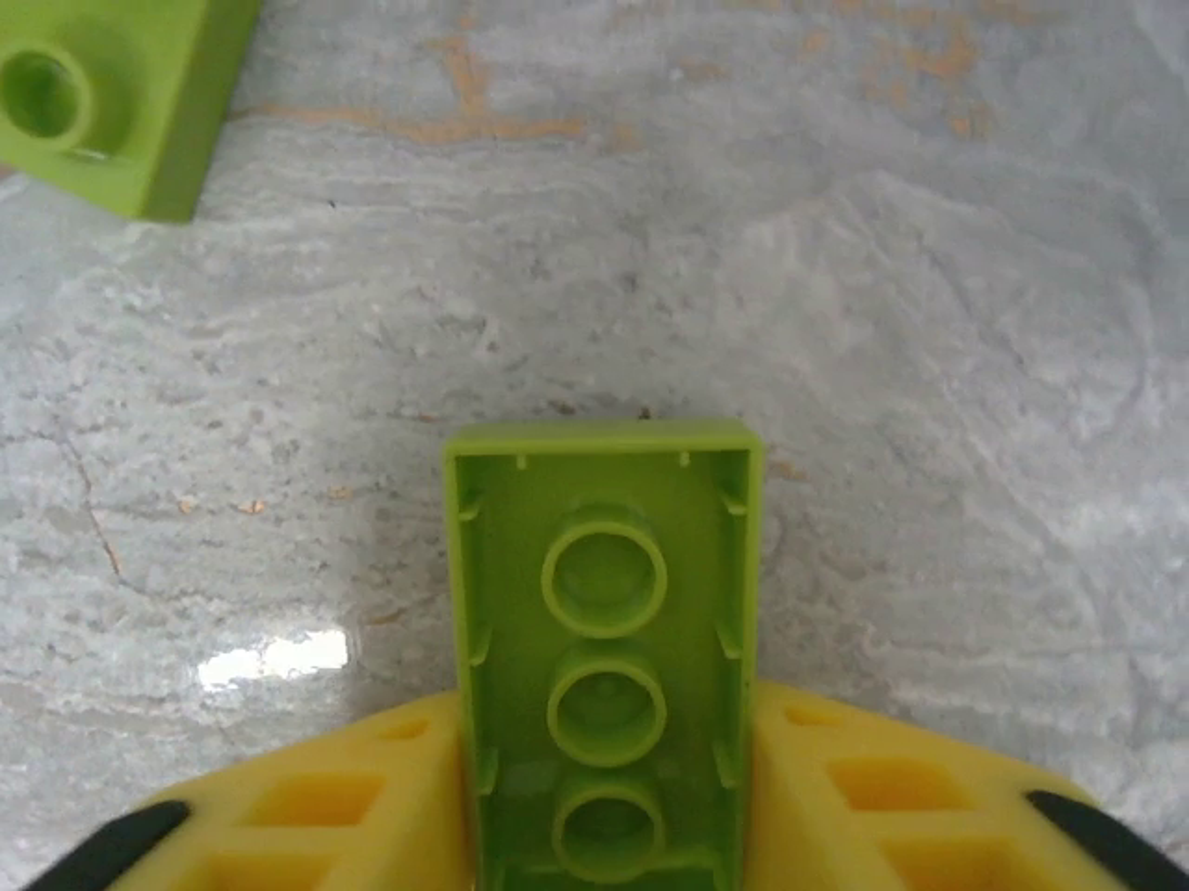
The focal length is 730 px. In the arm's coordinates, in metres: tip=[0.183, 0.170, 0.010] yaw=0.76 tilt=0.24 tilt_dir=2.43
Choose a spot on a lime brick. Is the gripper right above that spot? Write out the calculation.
Lime brick: pixel (604, 650)
Spot straight below the gripper: (605, 720)
Error right in the image ≈ 0.000 m
Error up in the image ≈ 0.015 m
Image right, in the arm's axes = (cos(yaw), sin(yaw)) = (cos(0.76), sin(0.76)) = (0.725, 0.689)
Image up, in the arm's axes = (-sin(yaw), cos(yaw)) = (-0.689, 0.725)
Move = error right · image right + error up · image up = 0.000 · (0.725, 0.689) + 0.015 · (-0.689, 0.725) = (-0.010, 0.011) m
New position = tip + move = (0.183, 0.170) + (-0.010, 0.011) = (0.173, 0.181) m
Length of the move = √((-0.010)² + 0.011²) = 0.015 m
Lined up (within 0.02 m)? 0.015 < 0.02, so yes
